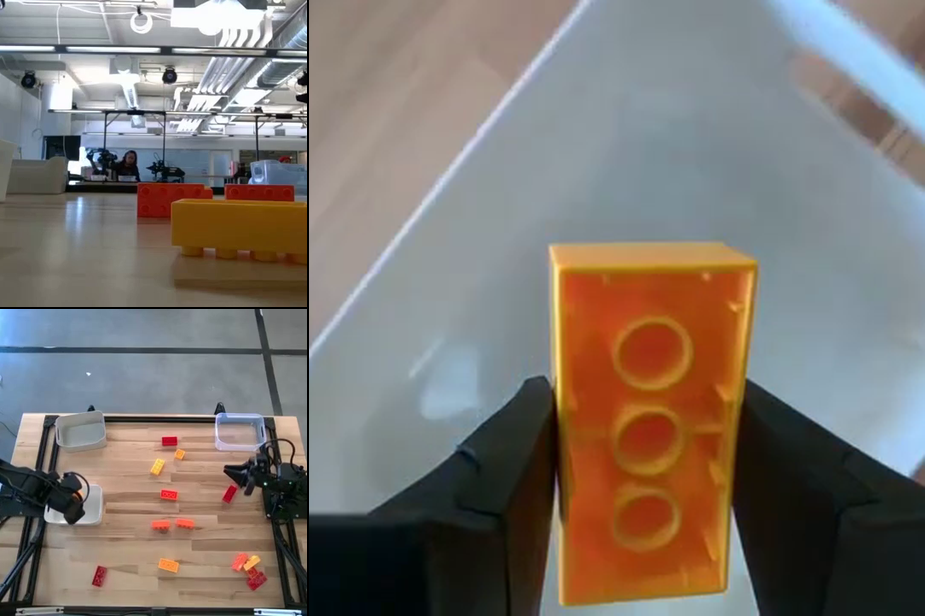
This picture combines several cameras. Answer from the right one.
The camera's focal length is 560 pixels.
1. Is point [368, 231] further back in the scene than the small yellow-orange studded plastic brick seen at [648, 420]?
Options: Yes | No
Yes
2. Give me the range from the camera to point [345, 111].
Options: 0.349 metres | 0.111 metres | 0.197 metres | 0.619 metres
0.197 metres
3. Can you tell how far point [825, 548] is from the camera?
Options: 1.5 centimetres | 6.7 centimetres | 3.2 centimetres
6.7 centimetres
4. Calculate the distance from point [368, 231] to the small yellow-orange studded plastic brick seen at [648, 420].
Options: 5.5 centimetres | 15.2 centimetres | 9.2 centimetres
15.2 centimetres
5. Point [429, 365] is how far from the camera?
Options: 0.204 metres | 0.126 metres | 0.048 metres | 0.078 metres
0.204 metres
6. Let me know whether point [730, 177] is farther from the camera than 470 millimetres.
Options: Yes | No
No
